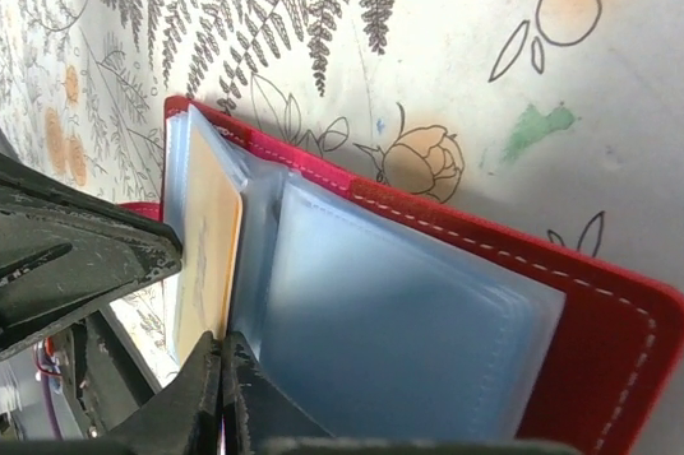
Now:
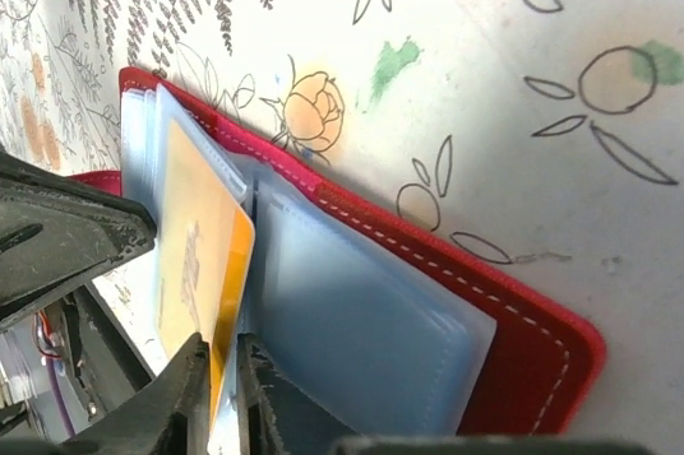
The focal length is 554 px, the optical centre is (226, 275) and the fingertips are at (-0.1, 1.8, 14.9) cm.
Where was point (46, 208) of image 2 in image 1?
[77, 229]
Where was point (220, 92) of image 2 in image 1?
[302, 131]
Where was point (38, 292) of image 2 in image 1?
[64, 310]
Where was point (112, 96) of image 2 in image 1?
[159, 119]
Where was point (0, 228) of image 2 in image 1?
[29, 247]
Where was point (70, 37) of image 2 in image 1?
[117, 55]
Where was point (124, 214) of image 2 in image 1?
[154, 237]
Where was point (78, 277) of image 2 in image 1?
[104, 296]
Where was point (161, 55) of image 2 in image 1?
[231, 85]
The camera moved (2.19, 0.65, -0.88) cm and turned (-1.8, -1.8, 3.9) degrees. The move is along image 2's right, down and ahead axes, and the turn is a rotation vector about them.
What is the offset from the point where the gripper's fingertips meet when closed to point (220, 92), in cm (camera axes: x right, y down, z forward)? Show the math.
Same point in image 1: (302, 131)
Lens distortion: small
With the camera's turn undone = (302, 131) rotated by (1.8, 1.8, -3.9) degrees = (310, 106)
Disparity in x = 310 − 220 = 90 px
Pixels from centre = 310 − 226 = 84 px
Depth = (focal length × move right − pixels from centre × move ahead) / disparity = (554 × 2.19 − 84 × (-0.88)) / 90 = (1213.26 − (-73.92)) / 90 = 1287.18 / 90 = 14.3 cm
Right of the camera = (x − centre x) × depth / focal length = (220 − 226) × 14.3 / 554 = -0.2 cm
Down from the camera = (y − centre y) × depth / focal length = (92 − 275) × 14.3 / 554 = -4.7 cm
From the fingertips = (right, down, depth) − fingertips = (-0.2, -4.7, 14.3) − (-0.1, 1.8, 14.9) = (-0.1, -6.5, -0.6) cm
Would the fingertips close on that exact spot? no
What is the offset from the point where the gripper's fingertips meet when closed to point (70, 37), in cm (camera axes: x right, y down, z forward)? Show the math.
Same point in image 1: (117, 55)
Lens distortion: small
With the camera's turn undone = (117, 55) rotated by (1.8, 1.8, -3.9) degrees = (118, 43)
Disparity in x = 118 − 70 = 48 px
Pixels from centre = 118 − 226 = -108 px
Depth = (focal length × move right − pixels from centre × move ahead) / disparity = (554 × 2.19 − (-108) × (-0.88)) / 48 = (1213.26 − 95.04) / 48 = 1118.22 / 48 = 23.3 cm
Right of the camera = (x − centre x) × depth / focal length = (70 − 226) × 23.3 / 554 = -6.6 cm
Down from the camera = (y − centre y) × depth / focal length = (37 − 275) × 23.3 / 554 = -10.0 cm
From the fingertips = (right, down, depth) − fingertips = (-6.6, -10.0, 23.3) − (-0.1, 1.8, 14.9) = (-6.5, -11.8, 8.4) cm
Would the fingertips close on that exact spot? no
